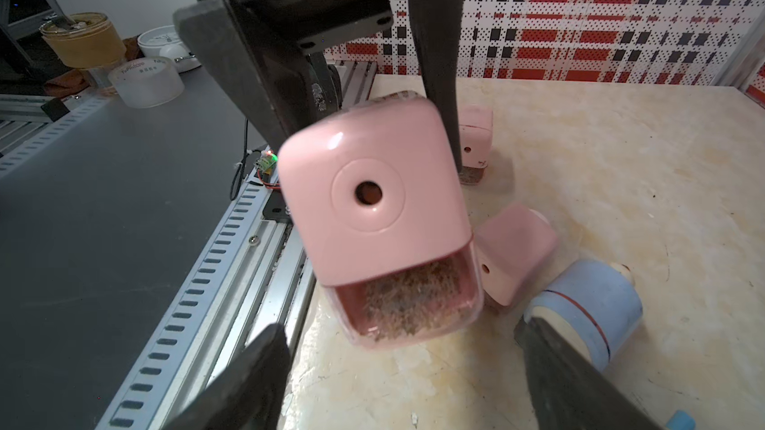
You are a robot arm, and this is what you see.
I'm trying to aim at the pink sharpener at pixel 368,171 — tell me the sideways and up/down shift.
left: 1.1 centimetres; up: 4.8 centimetres
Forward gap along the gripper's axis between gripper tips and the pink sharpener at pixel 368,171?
1.9 centimetres
